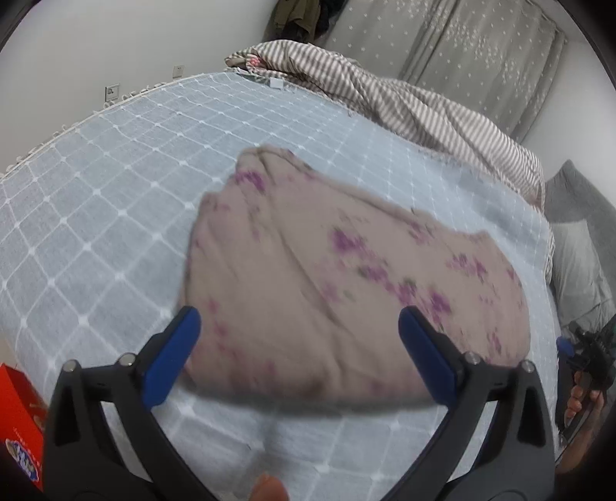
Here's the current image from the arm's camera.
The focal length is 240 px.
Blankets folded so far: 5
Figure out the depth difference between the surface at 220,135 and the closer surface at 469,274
The gap is 11.1 centimetres.
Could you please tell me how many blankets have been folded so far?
5 blankets
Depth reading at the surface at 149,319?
Looks like 18.2 centimetres.
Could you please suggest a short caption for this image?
A gripper reaches towards floral bedding on a bed.
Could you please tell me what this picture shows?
It shows a folded, floral-patterned cloth item lying on a bed with a light blue checked cover, seen between two dark gripper fingers.
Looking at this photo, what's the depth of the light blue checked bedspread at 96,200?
The camera is 22.6 centimetres from the light blue checked bedspread at 96,200.
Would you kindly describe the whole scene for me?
A bed with a pale blue checked cover fills most of the view, with a beige and purple floral cloth item in the middle and a striped blanket bunched up towards the far side. Grey curtains and a plain pale wall are behind the bed, and something red sits at the lower left. Dark gripper fingers with blue pads reach in from the bottom, and part of another gripper and a hand can be seen at the right edge.
